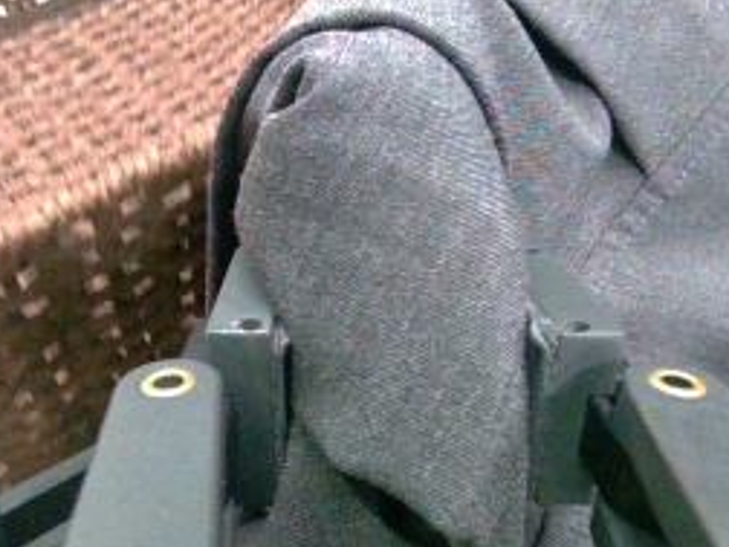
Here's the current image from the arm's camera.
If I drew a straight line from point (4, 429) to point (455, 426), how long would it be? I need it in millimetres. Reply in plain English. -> ~157 mm
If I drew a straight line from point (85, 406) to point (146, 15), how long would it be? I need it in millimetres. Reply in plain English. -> ~268 mm
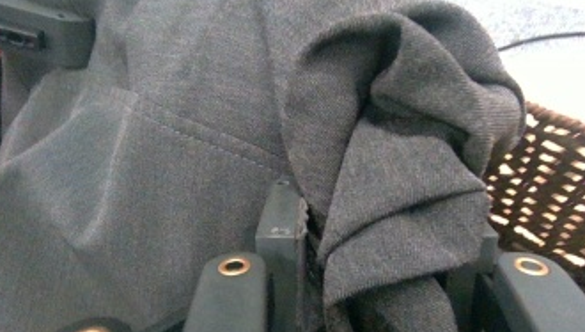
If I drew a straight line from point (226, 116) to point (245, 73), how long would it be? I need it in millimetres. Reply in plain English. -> ~13 mm
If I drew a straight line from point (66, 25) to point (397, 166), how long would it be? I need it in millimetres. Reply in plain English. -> ~170 mm
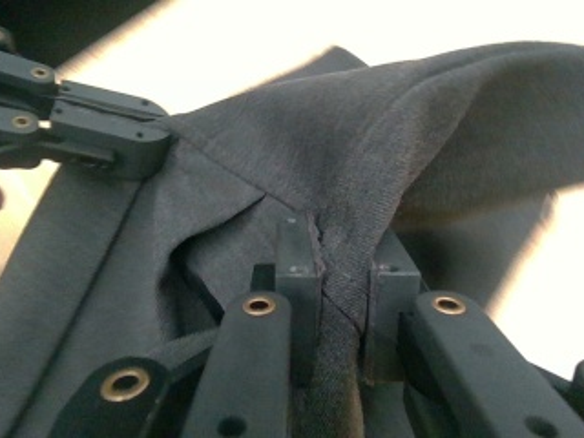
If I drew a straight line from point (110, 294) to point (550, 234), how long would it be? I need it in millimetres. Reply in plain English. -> ~219 mm
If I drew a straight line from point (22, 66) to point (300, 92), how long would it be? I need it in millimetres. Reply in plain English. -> ~112 mm
